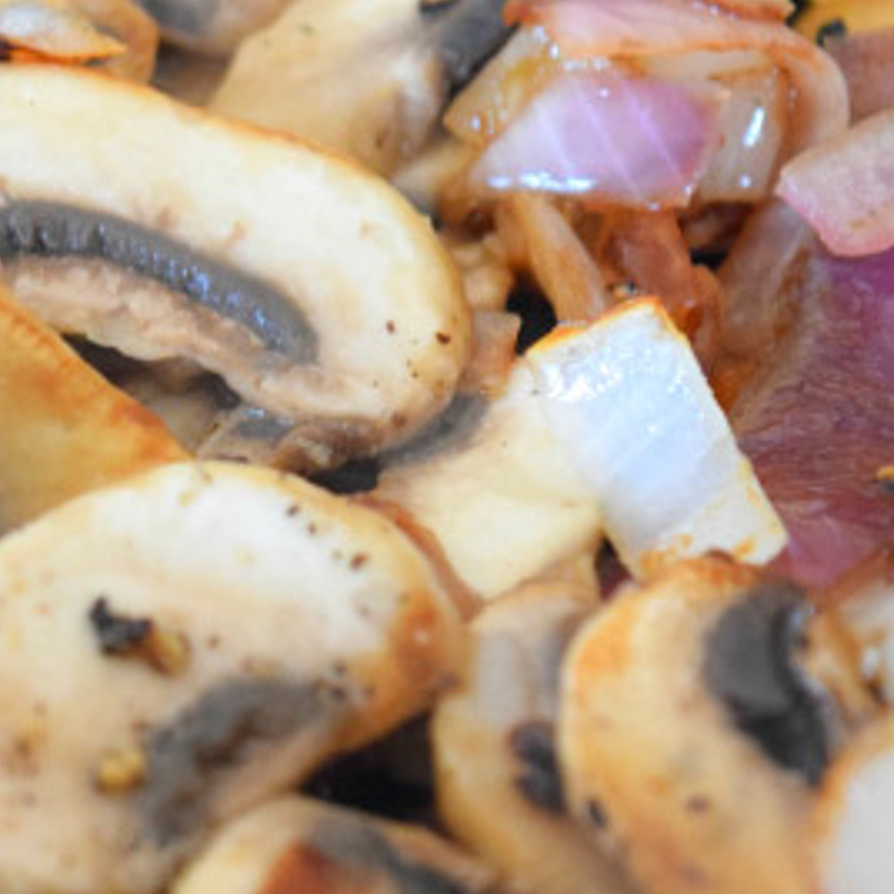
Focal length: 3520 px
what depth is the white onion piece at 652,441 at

About 23 centimeters

